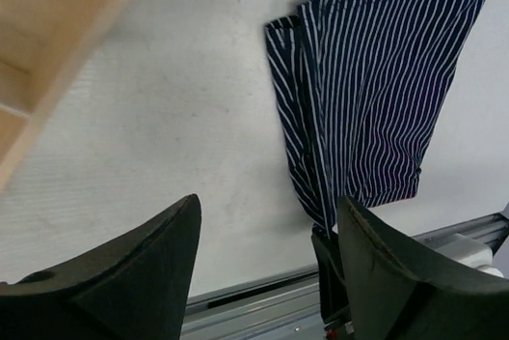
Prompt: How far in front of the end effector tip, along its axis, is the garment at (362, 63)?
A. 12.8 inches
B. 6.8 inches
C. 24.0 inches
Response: B.

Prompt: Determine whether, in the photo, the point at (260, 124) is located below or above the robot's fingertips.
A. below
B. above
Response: B.

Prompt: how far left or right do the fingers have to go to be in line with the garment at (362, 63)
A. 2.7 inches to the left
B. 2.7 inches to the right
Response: B.

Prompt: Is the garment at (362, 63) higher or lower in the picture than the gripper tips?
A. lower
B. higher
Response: B.

